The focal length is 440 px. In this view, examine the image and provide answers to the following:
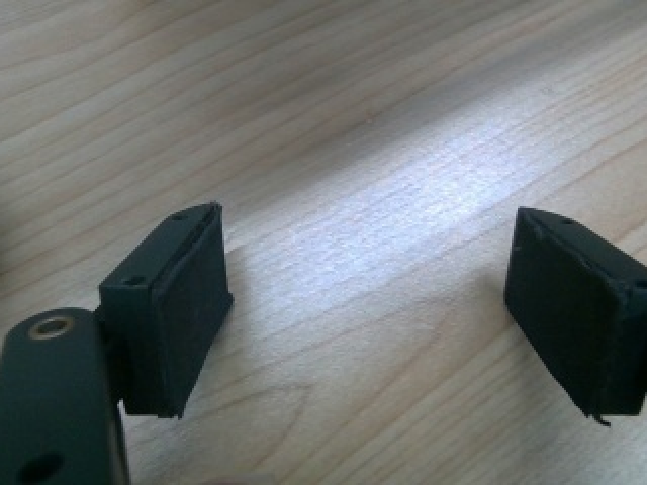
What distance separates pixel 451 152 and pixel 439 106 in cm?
1.6

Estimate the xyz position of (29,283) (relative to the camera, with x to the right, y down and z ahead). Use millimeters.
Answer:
(-71, 10, 108)

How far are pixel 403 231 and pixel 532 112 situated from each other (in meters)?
0.056

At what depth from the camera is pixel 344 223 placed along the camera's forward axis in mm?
114

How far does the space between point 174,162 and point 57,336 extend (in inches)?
2.62

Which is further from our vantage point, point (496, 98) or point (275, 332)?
point (496, 98)

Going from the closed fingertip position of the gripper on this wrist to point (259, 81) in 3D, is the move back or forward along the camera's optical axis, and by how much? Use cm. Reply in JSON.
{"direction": "forward", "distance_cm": 2.4}

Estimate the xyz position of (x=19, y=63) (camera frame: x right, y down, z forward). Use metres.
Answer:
(-0.091, -0.054, 0.134)

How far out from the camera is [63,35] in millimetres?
138

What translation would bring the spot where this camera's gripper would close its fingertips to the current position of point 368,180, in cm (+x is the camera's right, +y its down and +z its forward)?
(0.4, -1.2, 1.1)

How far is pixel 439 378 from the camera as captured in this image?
3.90 inches

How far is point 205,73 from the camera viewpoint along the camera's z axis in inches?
5.22

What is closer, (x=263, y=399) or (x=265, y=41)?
(x=263, y=399)

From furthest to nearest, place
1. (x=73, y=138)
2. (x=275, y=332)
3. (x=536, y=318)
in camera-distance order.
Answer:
(x=73, y=138), (x=275, y=332), (x=536, y=318)

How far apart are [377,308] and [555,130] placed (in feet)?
0.247

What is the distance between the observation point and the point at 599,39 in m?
0.138

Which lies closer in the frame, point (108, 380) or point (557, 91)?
point (108, 380)

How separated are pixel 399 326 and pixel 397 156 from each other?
4.7 cm

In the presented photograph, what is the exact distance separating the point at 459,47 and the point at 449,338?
0.092m

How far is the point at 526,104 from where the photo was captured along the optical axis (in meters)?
0.128

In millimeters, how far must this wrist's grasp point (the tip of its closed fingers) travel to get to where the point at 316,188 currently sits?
18

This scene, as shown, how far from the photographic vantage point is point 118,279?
6.7cm

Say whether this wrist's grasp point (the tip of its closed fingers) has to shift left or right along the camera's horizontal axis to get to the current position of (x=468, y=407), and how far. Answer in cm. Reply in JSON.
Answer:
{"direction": "right", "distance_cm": 2.4}

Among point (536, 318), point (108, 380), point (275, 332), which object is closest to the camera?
point (108, 380)

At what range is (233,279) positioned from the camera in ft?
0.355

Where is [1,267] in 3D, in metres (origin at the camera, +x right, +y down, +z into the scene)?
(-0.079, 0.006, 0.110)

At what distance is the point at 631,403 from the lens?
68mm
